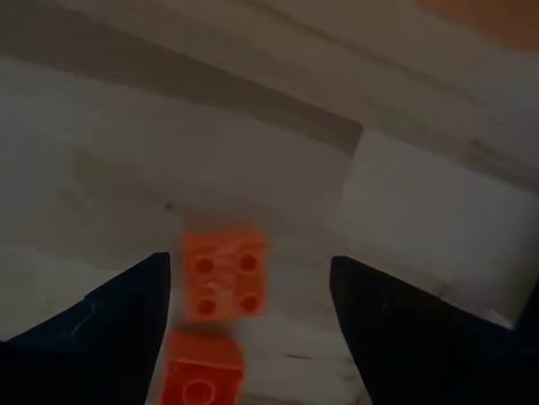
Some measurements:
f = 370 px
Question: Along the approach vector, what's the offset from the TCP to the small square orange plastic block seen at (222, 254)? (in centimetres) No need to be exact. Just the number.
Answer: 3

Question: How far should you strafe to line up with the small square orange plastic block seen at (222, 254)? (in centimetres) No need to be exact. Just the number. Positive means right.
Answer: -1

